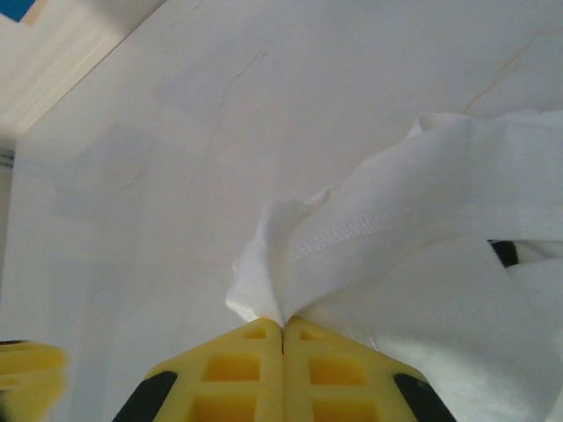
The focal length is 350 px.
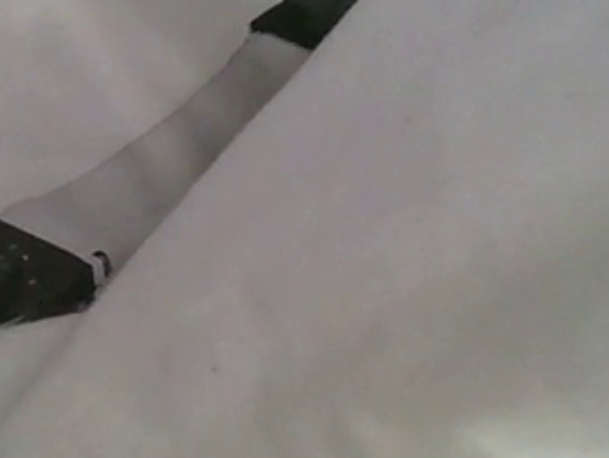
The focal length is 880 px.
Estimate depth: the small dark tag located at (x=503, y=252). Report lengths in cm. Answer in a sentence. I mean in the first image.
It's 21.6 cm away.
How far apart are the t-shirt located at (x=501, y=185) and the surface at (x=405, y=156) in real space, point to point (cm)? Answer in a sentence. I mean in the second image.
The distance is about 1.9 cm.
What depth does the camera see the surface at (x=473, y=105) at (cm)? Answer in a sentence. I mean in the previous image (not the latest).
The surface at (x=473, y=105) sits about 26.7 cm away.
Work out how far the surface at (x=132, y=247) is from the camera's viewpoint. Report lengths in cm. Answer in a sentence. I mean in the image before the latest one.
It's about 47.4 cm away.
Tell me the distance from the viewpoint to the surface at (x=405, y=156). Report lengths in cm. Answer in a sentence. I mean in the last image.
The camera is 18.2 cm from the surface at (x=405, y=156).
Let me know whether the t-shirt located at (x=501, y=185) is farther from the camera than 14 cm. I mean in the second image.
Yes.
